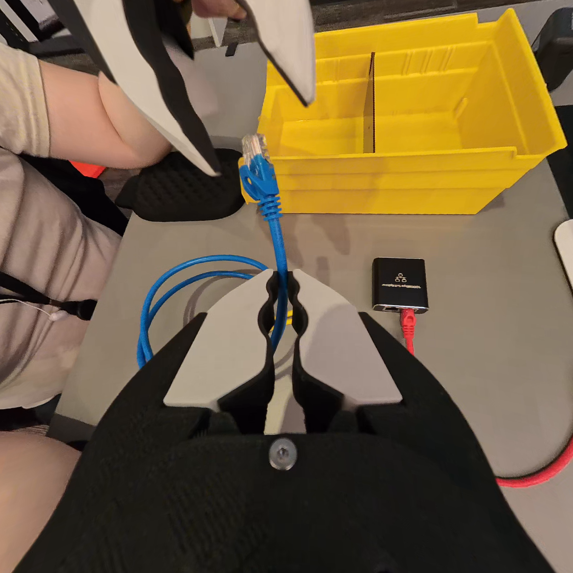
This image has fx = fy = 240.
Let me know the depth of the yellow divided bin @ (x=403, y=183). Estimated at 25.1 centimeters.
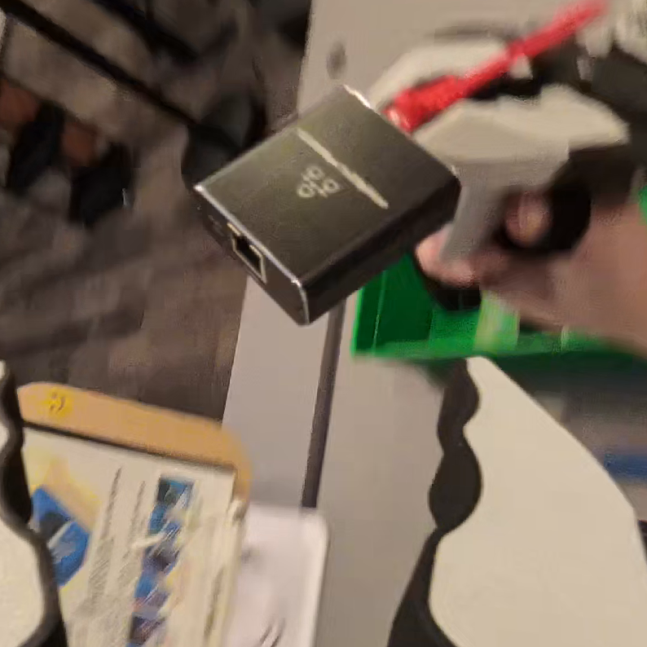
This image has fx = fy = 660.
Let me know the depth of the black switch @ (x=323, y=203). Estimated at 18.7 centimeters.
